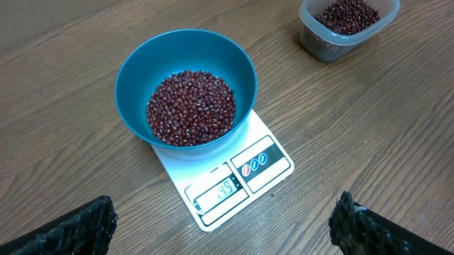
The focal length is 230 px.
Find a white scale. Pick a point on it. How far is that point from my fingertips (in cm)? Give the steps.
Where the fingertips would meet: at (225, 209), depth ~ 9.5 cm
White scale: at (221, 176), depth ~ 30.9 cm
Ahead = object depth - fingertip depth = 30.9 - 9.5 = 21.4 cm
Right of the fingertips ~ -0.7 cm
Down from the fingertips ~ 3.1 cm
Distance = sqrt(ahead**2 + right**2 + down**2) = sqrt(21.4**2 + (-0.7)**2 + 3.1**2) = 21.6 cm
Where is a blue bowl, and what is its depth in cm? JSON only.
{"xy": [196, 49], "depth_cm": 32.6}
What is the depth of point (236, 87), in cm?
32.2
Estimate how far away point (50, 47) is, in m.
0.43
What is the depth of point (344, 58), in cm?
41.9
